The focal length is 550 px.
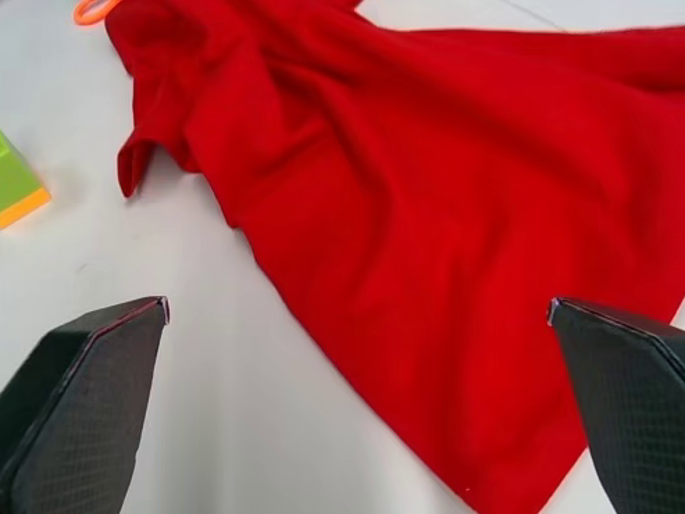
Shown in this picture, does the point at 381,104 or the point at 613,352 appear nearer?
the point at 613,352

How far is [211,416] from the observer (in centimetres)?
21.7

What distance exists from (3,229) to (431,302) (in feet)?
0.775

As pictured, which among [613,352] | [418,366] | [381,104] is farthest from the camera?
[381,104]

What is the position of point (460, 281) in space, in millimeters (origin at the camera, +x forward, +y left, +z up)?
(217, -47, -10)

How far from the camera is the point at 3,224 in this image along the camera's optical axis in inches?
11.09

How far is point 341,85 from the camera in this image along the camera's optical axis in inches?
11.06

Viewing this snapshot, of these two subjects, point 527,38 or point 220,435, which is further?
point 527,38

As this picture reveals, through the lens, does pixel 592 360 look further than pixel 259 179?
No

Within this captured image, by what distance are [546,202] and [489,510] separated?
12.7cm

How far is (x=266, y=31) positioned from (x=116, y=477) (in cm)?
26.7

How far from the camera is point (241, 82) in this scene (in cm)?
27.0

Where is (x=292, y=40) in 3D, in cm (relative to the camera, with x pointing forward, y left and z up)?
(28.8, 2.6, 11.4)

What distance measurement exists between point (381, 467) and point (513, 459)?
46 millimetres

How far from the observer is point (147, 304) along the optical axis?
0.320 feet

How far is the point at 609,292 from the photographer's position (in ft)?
0.676

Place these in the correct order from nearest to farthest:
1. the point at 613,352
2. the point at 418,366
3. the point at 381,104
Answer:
1. the point at 613,352
2. the point at 418,366
3. the point at 381,104

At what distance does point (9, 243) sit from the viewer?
28.5cm

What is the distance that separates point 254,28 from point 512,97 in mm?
143

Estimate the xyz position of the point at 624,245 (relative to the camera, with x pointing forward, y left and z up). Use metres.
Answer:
(0.214, -0.111, 0.005)

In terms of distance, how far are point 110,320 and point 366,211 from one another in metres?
0.170

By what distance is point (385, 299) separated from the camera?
0.218m

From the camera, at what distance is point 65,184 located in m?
0.301
